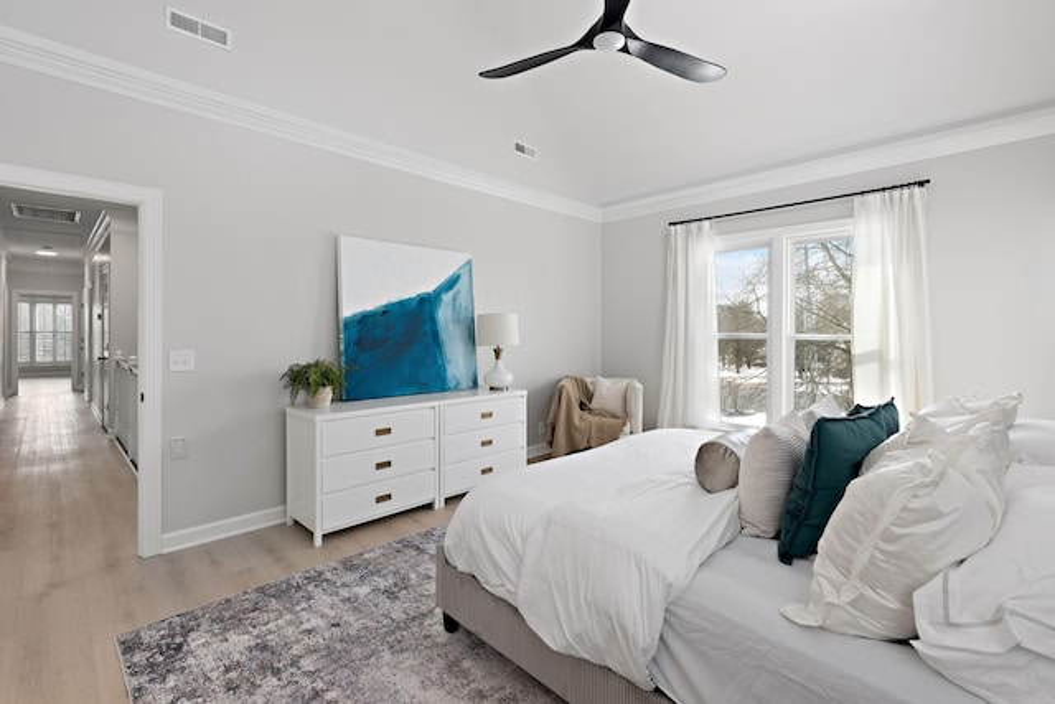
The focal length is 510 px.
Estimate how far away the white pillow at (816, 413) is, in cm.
210.7
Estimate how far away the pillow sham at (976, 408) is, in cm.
197.9
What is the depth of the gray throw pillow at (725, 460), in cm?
189.3
